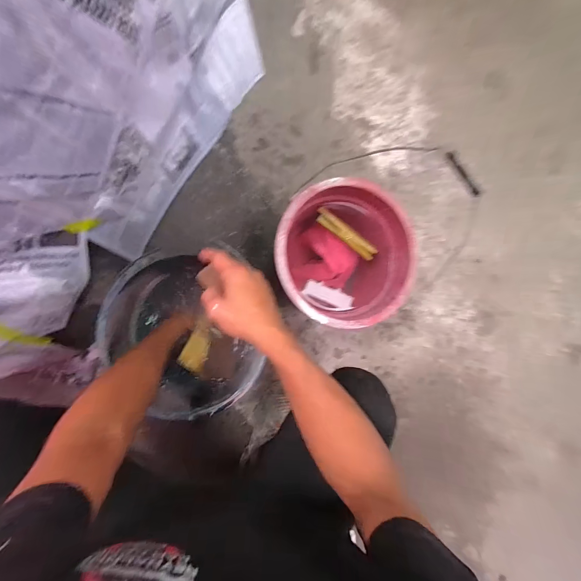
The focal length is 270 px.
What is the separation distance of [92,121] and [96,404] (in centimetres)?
32.6

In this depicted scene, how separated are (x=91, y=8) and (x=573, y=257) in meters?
1.353

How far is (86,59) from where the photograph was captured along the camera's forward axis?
275mm

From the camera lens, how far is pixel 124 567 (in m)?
0.207

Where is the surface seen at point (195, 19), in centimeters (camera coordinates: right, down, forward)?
(-14.4, -41.4, 42.2)

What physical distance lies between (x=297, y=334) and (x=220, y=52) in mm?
645

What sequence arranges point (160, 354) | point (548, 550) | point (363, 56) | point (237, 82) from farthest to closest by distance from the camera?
point (548, 550) → point (363, 56) → point (237, 82) → point (160, 354)

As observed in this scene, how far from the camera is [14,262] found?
1.241 feet

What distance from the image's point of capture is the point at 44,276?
41.1 centimetres

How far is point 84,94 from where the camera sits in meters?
0.295

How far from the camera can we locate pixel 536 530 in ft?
4.158

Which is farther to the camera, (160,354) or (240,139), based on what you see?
(240,139)

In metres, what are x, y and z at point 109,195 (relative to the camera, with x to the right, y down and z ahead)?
(-0.293, -0.154, 0.449)

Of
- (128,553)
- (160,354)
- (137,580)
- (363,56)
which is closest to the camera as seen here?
(137,580)

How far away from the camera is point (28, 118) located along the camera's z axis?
262 millimetres

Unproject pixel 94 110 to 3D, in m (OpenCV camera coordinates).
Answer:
(-0.225, -0.207, 0.319)

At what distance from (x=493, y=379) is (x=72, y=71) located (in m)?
1.078

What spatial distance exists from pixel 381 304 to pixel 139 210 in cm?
52.6

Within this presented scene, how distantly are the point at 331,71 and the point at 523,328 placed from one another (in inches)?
40.67

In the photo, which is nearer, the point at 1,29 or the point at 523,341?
the point at 1,29

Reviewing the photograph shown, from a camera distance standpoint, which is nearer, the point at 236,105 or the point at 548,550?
the point at 236,105

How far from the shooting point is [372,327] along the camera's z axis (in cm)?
75.1

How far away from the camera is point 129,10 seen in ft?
0.922
